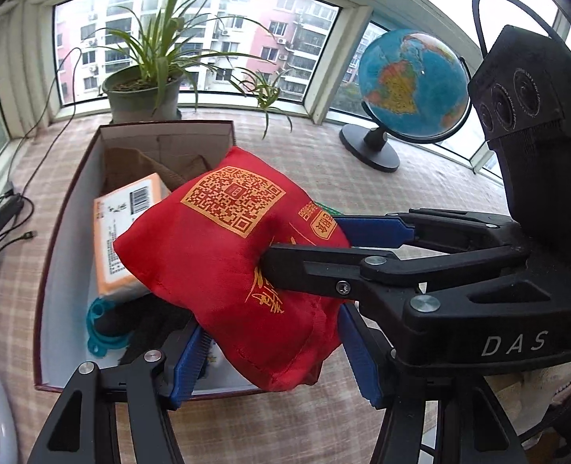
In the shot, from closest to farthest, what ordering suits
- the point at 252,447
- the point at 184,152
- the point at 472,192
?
the point at 252,447 → the point at 184,152 → the point at 472,192

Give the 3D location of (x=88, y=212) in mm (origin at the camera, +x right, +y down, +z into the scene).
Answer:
(-229, -27, 216)

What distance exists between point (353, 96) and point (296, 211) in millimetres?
597

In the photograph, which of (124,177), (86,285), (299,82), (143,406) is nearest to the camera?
(143,406)

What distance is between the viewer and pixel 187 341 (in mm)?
80

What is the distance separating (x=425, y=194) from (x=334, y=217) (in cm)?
52.8

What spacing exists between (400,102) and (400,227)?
36.2 centimetres

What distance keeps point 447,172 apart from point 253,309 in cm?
89.5

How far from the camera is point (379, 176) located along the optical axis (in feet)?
1.69

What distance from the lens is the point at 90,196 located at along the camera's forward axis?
22.1 centimetres

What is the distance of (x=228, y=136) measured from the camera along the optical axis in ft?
0.99

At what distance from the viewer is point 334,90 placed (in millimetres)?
497

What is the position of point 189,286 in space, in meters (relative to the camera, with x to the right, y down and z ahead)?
(-0.038, 0.021, 0.090)

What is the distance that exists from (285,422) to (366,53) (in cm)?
60.5

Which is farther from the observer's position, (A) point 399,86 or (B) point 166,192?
(A) point 399,86

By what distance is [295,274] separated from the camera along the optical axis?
9.2 centimetres

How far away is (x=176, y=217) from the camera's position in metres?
0.10

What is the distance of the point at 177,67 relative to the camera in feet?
0.99

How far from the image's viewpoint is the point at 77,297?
17.7cm

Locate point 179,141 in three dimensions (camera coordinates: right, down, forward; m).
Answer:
(-0.141, -0.123, 0.290)

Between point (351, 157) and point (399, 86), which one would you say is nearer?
point (399, 86)

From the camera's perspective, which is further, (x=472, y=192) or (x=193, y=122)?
(x=472, y=192)

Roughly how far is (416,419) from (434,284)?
1.52 inches
